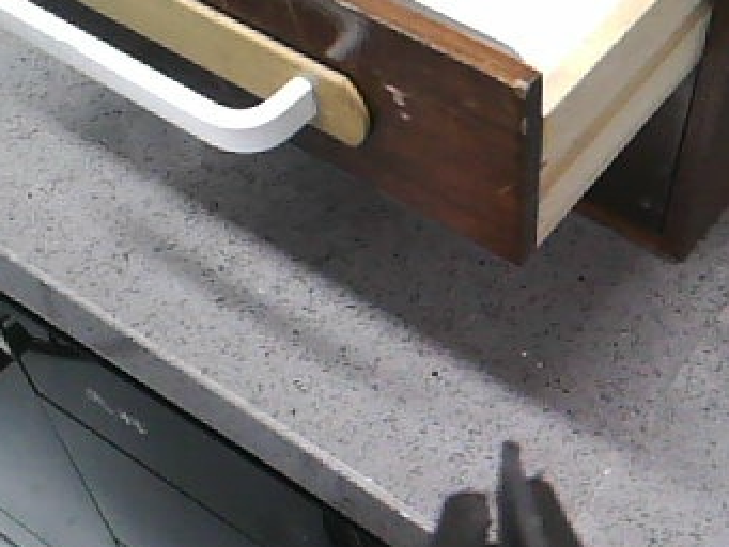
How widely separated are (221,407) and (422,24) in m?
0.219

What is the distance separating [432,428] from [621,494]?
8.0cm

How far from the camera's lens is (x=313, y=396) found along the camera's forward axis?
442 millimetres

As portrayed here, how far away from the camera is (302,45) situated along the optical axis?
329 millimetres

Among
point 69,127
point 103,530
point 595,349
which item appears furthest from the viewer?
point 103,530

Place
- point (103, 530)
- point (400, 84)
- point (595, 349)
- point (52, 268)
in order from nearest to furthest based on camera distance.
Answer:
point (400, 84) → point (595, 349) → point (52, 268) → point (103, 530)

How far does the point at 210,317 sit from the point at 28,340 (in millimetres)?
206

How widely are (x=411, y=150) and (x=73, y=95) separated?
30.1cm

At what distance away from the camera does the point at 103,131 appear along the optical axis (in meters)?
0.554

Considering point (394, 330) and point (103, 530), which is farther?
point (103, 530)

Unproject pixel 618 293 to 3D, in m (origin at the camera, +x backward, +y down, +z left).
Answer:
(-0.466, 0.009, -0.115)

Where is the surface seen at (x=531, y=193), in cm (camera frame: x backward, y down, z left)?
(-31.1, -2.4, -5.0)

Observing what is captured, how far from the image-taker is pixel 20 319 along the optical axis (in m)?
0.615

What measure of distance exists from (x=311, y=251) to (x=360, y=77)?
18.1cm

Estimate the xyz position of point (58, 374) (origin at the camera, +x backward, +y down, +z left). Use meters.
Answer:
(-0.651, 0.060, 0.179)

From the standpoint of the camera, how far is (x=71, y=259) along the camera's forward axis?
1.639 ft

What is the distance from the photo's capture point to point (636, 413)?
1.397 ft

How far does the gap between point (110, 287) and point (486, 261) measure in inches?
6.65

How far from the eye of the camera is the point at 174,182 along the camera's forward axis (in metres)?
0.528

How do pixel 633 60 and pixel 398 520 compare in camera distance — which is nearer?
pixel 633 60

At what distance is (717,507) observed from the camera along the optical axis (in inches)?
15.62

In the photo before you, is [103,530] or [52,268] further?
[103,530]

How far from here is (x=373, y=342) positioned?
0.458 meters
